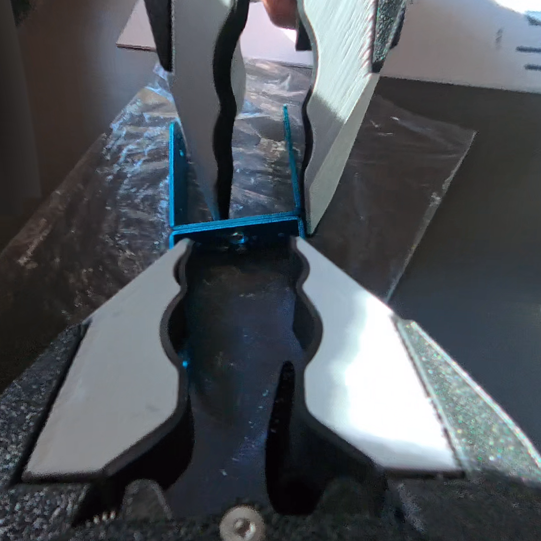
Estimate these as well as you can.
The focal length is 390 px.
Q1. In this picture, how far from the camera is the spot at (6,354)?
A1. 17.4 cm.

Q2. how far past the spot at (306,406) is the spot at (467,306), depth-wise
A2. 9.7 cm.

Q3. Please tell me the depth of the spot at (59,186) as seen from the camera.
A3. 20.6 cm.

